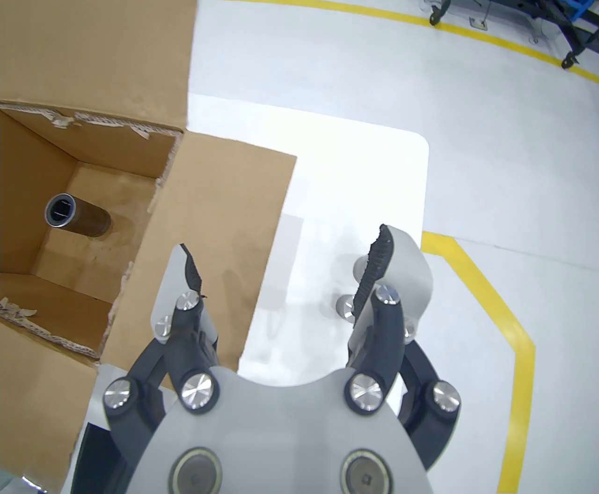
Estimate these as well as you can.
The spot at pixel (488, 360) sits 80.4 cm from the camera.
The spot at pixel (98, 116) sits 23.6 cm from the camera.
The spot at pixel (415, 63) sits 119.9 cm from the camera.
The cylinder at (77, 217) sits 30.9 cm from the camera.
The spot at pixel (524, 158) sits 103.1 cm from the camera.
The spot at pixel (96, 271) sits 34.9 cm from the camera.
